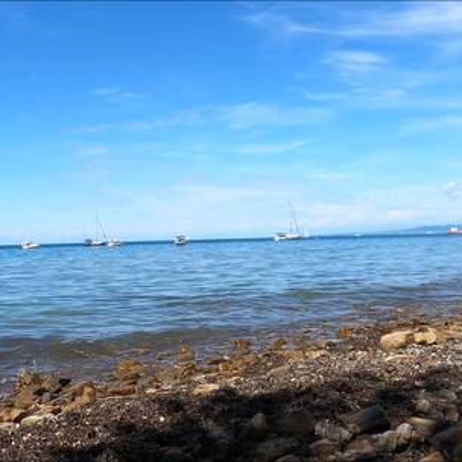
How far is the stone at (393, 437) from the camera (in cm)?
610.2
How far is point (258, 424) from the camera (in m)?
7.090
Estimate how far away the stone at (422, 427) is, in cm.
629.3
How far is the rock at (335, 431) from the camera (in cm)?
657.8
